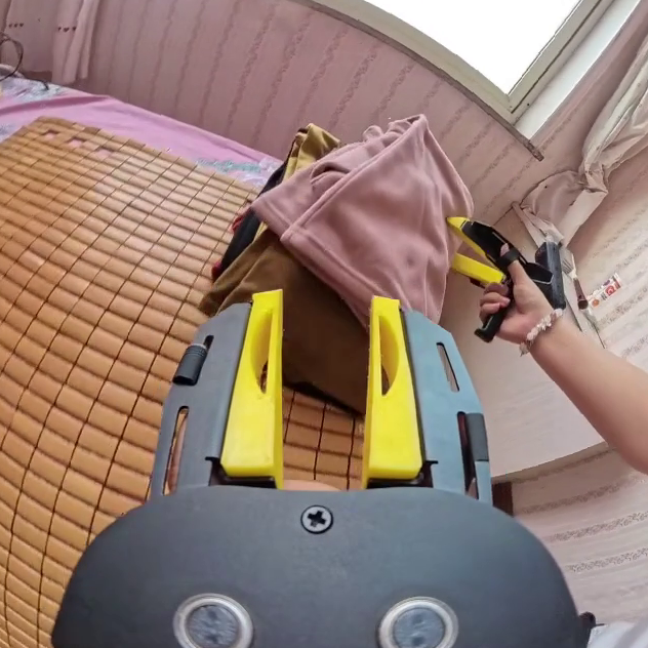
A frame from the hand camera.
In camera coordinates, pixel (203, 507) has a depth of 5.0 cm.
The camera sees pixel (356, 503) at a depth of 5.2 cm.
distance from pixel (356, 503) to pixel (203, 507) is roughly 3.1 cm
From where the picture was taken, pixel (271, 509) is about 5.1 cm away.
